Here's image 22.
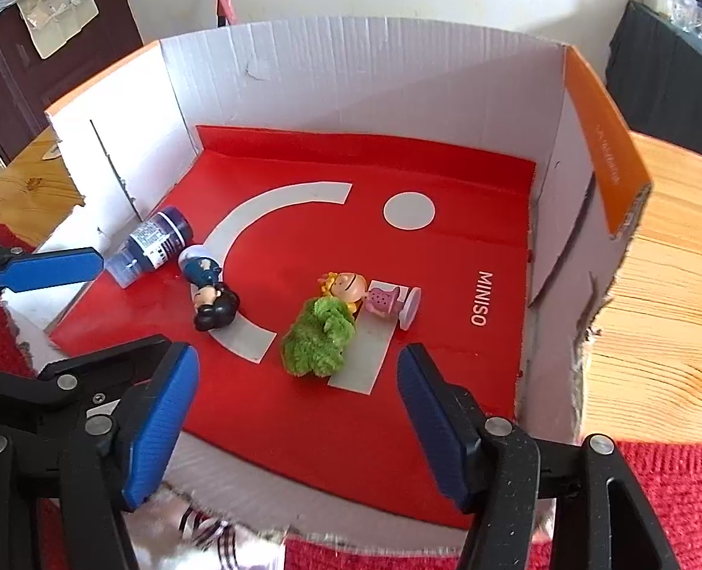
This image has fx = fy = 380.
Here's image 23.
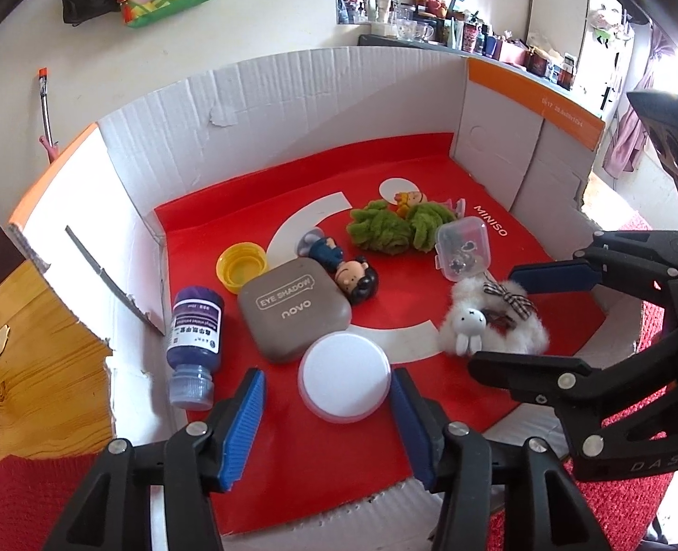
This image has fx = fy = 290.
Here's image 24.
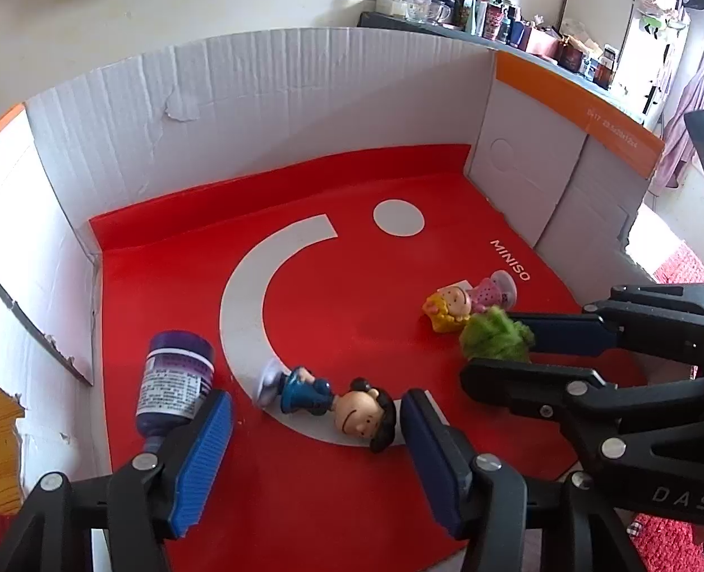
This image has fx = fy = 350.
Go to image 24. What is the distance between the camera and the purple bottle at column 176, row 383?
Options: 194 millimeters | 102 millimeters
102 millimeters

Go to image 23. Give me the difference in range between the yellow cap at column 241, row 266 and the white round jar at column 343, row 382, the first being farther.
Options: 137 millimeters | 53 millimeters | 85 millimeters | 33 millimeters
53 millimeters

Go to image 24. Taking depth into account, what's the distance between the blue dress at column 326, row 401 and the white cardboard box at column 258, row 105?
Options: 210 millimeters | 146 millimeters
146 millimeters

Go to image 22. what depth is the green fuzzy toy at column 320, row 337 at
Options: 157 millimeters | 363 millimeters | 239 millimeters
157 millimeters

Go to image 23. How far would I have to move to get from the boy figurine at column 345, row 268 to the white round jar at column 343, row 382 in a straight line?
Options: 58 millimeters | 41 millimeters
58 millimeters

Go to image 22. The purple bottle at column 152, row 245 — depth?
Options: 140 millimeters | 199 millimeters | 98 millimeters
199 millimeters

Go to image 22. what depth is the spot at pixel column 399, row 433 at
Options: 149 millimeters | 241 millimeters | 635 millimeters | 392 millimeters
149 millimeters

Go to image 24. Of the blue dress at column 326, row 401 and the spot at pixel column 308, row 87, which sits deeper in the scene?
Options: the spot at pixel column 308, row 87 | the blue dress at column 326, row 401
the spot at pixel column 308, row 87

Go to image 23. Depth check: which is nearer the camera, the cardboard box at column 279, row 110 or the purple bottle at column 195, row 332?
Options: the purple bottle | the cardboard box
the purple bottle

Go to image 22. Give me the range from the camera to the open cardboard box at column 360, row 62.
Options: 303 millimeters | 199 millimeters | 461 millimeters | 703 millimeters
199 millimeters

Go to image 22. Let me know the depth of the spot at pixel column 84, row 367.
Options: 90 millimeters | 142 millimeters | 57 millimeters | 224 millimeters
90 millimeters

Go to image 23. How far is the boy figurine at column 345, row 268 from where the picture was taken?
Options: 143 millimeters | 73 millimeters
143 millimeters

